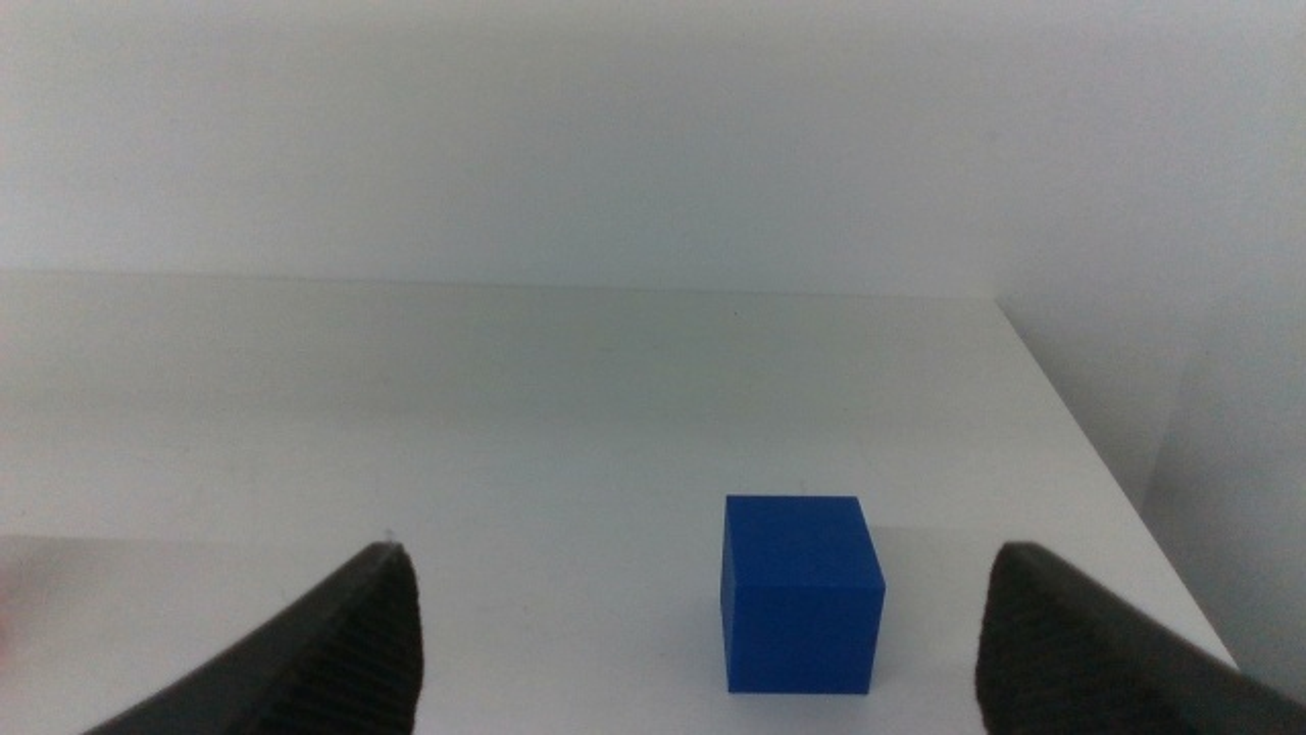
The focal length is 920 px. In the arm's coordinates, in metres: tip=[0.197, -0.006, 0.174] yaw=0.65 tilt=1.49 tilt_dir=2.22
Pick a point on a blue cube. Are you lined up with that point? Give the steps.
Blue cube: at (800, 593)
Where the gripper would land if lowered vertically: below the picture
Error right in the picture ~ 0.044 m
Error up in the picture ~ 0.152 m
Picture right, in the arm's axes = (cos(yaw), sin(yaw)) = (cos(0.65), sin(0.65)) = (0.796, 0.605)
Picture up, in the arm's axes = (-sin(yaw), cos(yaw)) = (-0.605, 0.796)
Move = error right * picture right + error up * picture up = 0.044 * (0.796, 0.605) + 0.152 * (-0.605, 0.796) = (-0.057, 0.148) m
Goal = tip + move = (0.197, -0.006) + (-0.057, 0.148) = (0.140, 0.142) m
Length of the move = sqrt((-0.057)**2 + 0.148**2) = 0.159 m
Lined up (within 0.02 m)? 0.159 >= 0.02, so no
